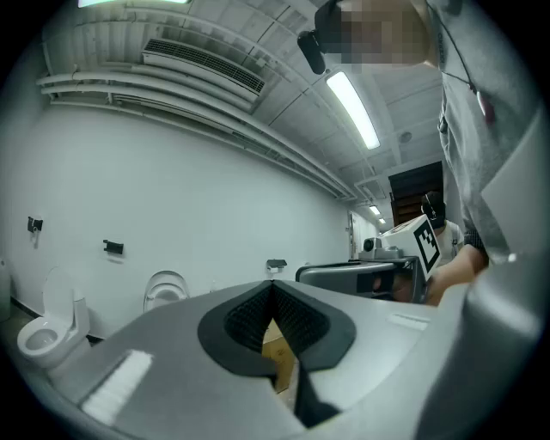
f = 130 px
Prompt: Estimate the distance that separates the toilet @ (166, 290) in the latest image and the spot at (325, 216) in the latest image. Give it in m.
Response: 2.83 meters or so.

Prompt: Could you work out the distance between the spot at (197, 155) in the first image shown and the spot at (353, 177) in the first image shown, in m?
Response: approx 3.15 meters

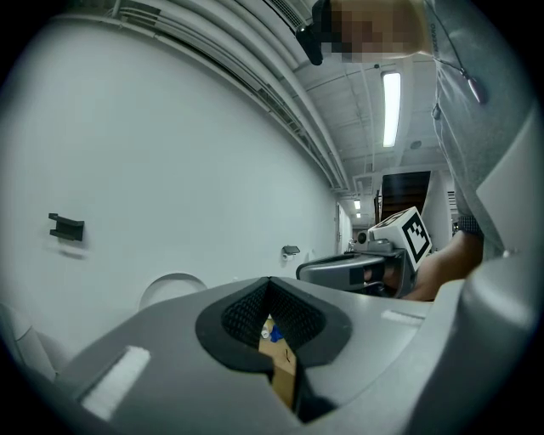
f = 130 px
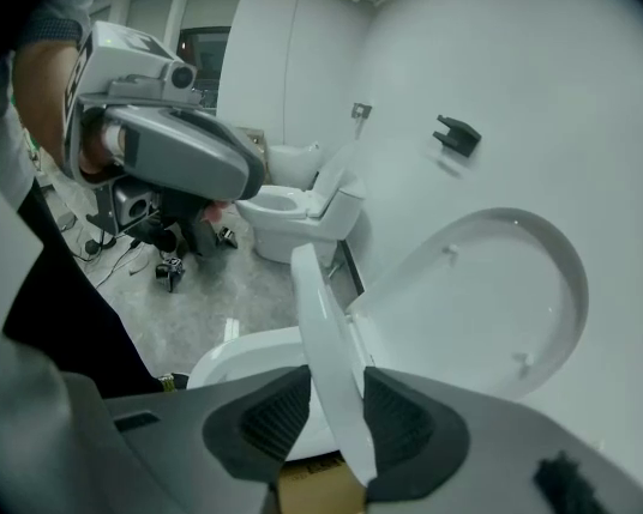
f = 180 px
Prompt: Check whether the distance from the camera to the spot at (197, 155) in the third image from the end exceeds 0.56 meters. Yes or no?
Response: yes

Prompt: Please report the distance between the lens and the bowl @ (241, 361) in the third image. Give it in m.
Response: About 0.43 meters.

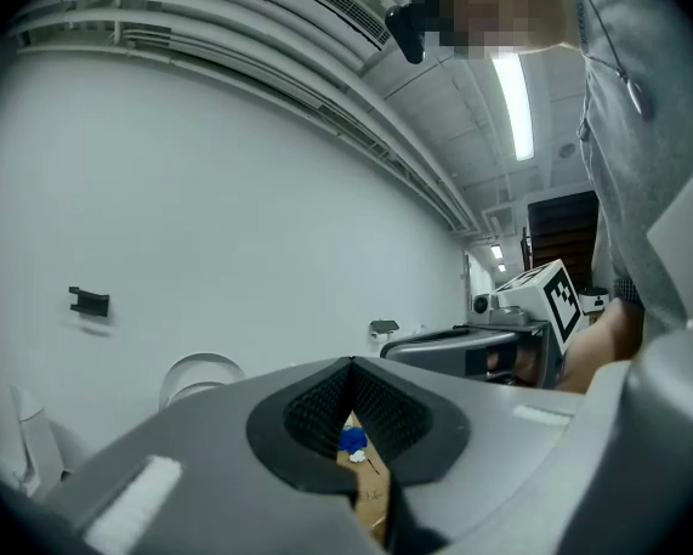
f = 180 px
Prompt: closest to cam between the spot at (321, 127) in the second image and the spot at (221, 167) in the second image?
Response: That would be the spot at (221, 167) in the second image.

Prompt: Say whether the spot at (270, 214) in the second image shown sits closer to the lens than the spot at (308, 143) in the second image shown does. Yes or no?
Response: yes

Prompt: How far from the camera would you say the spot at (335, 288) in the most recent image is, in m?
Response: Roughly 1.23 meters.

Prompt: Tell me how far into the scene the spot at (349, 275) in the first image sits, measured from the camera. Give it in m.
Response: Close to 0.11 meters.

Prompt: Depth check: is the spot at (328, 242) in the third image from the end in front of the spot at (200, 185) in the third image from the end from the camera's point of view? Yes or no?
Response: no

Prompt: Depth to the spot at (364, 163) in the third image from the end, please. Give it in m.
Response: That's 2.39 meters.

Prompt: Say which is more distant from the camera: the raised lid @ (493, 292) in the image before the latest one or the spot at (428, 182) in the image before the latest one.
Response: The spot at (428, 182) in the image before the latest one is the more distant one.

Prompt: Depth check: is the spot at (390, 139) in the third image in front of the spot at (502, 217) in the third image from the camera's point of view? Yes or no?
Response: no

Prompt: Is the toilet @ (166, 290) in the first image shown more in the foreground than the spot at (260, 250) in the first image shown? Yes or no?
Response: yes

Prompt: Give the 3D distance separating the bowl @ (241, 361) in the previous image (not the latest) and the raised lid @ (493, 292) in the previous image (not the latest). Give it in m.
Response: I get 0.61 meters.

